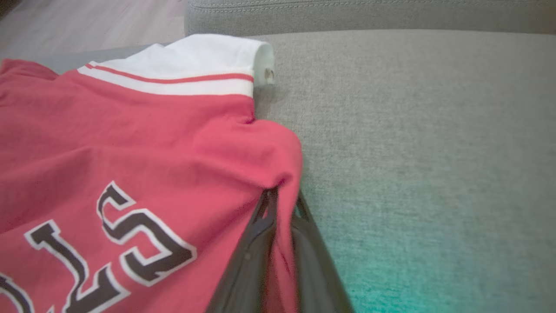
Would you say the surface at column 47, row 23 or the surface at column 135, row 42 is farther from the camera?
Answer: The surface at column 47, row 23 is the more distant one.
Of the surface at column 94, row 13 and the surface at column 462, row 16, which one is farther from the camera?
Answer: That's the surface at column 94, row 13.
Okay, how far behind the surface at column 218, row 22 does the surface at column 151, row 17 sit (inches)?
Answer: Depth difference is 24.1 inches.
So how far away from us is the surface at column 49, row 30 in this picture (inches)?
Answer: Maybe 40.8 inches.
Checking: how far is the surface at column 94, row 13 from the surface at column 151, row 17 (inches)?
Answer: Approximately 15.8 inches.
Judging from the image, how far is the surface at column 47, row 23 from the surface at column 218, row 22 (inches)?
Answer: 59.8 inches or so.
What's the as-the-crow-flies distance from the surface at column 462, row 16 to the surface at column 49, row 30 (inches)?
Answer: It's about 67.7 inches.
